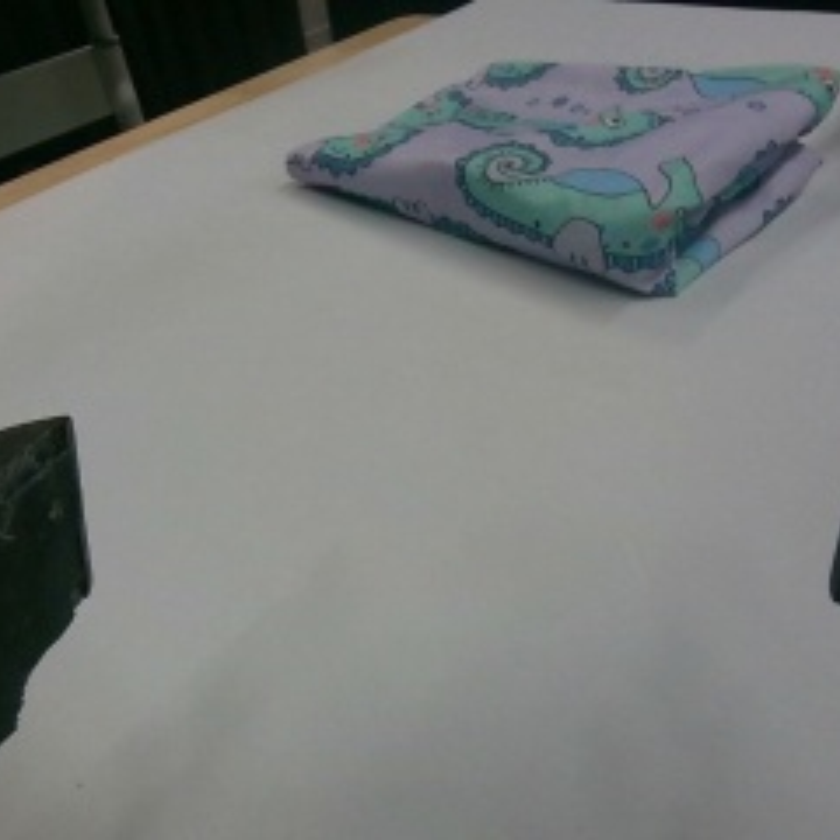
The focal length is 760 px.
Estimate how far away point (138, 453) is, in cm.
25.1
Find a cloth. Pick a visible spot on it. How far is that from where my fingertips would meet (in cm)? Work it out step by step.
Where the fingertips would meet: pixel (453, 470), depth ≈ 11.4 cm
Cloth: pixel (607, 166), depth ≈ 28.4 cm
Ahead = object depth - fingertip depth = 28.4 - 11.4 = 17.0 cm
Right of the fingertips ≈ 7.2 cm
Down from the fingertips ≈ -10.3 cm
Distance = √(ahead² + right² + down²) = √(17.0² + 7.2² + (-10.3)²) = 21.1 cm
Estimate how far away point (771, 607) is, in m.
0.181
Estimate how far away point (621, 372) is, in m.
0.254
